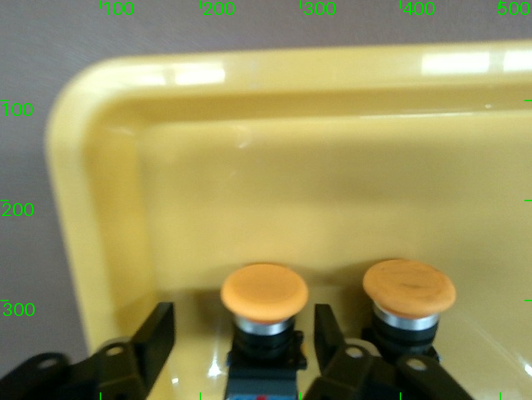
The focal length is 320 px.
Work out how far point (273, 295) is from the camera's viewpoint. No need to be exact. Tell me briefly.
Approximately 143 mm.
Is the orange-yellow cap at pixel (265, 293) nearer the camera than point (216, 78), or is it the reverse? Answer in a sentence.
Point (216, 78) is closer to the camera.
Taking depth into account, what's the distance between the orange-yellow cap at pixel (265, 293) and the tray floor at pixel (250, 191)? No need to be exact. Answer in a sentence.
I'd say 48 mm.
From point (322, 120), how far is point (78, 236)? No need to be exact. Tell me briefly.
Looks like 117 mm.
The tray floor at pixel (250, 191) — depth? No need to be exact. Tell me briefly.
Roughly 158 mm.
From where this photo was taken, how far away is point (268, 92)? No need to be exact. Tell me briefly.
Looks like 123 mm.
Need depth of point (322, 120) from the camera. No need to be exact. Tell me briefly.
Roughly 149 mm from the viewpoint.
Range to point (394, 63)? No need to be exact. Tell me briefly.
Estimated at 121 mm.
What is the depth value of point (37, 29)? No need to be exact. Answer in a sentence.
The depth is 139 mm.
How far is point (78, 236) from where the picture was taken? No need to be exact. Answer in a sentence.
That's 131 mm.
